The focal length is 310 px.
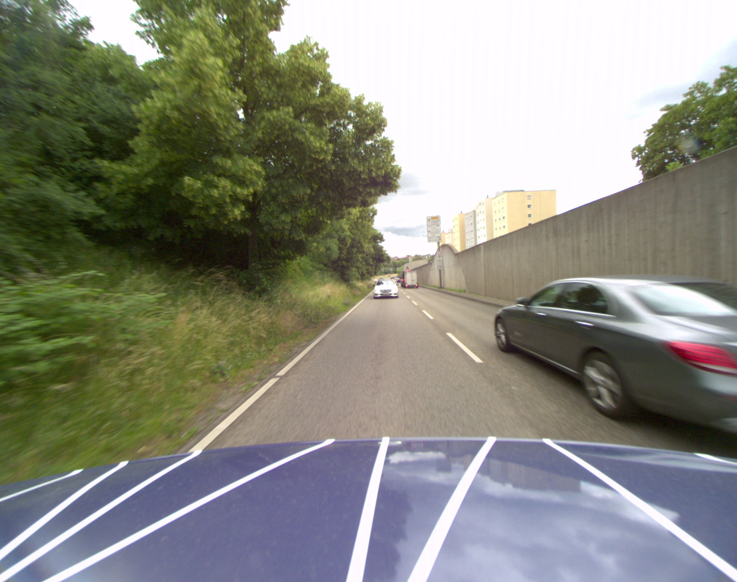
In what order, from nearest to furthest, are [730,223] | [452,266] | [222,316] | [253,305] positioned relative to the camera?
[730,223] → [222,316] → [253,305] → [452,266]

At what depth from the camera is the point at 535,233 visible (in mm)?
11732

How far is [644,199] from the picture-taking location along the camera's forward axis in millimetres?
6463

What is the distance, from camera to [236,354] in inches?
249

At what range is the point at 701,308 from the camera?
7.69 ft

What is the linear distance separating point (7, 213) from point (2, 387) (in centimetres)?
338

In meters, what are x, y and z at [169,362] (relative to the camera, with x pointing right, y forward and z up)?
(-2.95, 4.90, -1.06)

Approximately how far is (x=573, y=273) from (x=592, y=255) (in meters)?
1.07

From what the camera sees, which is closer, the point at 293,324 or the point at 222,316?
the point at 222,316

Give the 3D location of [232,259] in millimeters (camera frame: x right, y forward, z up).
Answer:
(-5511, 13121, 1297)

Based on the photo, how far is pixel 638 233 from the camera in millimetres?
6700

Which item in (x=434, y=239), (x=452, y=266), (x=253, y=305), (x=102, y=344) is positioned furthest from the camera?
(x=434, y=239)

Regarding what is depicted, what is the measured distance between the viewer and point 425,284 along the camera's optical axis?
1820 inches

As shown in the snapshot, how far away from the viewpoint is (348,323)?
12.0 metres

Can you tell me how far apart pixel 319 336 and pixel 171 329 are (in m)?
4.14

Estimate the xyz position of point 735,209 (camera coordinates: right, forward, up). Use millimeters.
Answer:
(5964, 4692, 1324)

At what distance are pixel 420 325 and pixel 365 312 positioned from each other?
509 cm

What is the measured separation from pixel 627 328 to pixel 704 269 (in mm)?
3895

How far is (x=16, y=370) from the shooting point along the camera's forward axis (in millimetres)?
2978

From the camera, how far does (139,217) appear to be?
318 inches

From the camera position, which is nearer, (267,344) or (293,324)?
(267,344)

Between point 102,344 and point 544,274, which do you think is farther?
point 544,274

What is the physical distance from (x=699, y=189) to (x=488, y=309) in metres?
9.18
